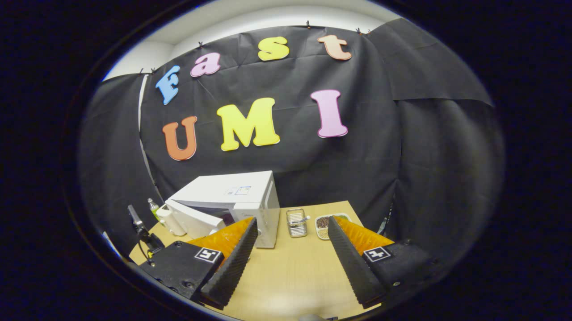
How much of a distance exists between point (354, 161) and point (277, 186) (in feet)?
1.587

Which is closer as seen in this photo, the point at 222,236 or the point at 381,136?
the point at 222,236

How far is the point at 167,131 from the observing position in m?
0.674

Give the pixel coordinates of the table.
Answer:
(290, 276)

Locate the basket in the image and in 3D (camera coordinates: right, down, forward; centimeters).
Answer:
(293,224), at (2.9, 30.2, 57.7)

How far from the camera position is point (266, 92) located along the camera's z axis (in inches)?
28.78

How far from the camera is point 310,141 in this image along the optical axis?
76.9 cm

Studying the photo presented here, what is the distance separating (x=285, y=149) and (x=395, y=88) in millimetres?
831

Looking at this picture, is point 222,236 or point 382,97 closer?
point 222,236

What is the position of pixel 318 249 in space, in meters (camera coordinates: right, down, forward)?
(0.117, 0.362, 0.435)

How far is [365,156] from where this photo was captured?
74.8cm

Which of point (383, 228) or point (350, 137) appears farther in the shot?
point (383, 228)

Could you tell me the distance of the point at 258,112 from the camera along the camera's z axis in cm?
76.1

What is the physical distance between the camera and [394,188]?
0.774 m

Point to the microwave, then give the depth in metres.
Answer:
(232, 191), 0.498 metres

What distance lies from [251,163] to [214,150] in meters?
0.250

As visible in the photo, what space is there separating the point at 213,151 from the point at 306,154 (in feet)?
1.815

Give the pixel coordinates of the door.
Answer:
(197,220)

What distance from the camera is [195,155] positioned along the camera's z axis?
761 mm

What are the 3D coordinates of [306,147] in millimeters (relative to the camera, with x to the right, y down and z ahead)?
(105, -98, 780)

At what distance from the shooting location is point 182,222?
0.428m
